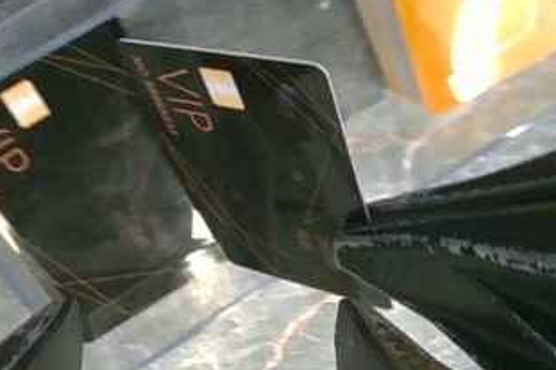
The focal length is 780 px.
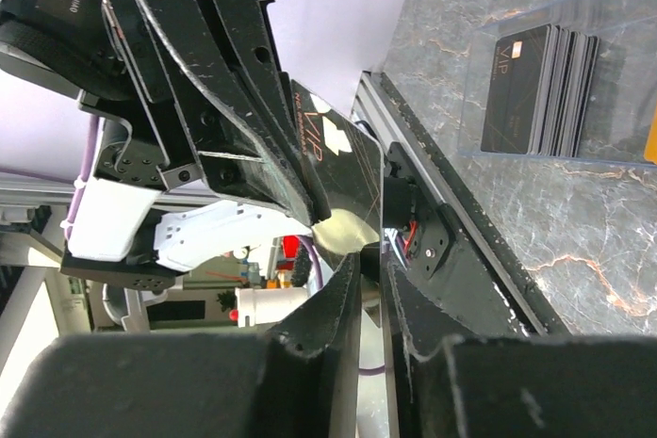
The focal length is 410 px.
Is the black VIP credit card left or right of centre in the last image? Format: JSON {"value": "right"}
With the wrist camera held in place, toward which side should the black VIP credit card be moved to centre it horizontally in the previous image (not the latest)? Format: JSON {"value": "right"}
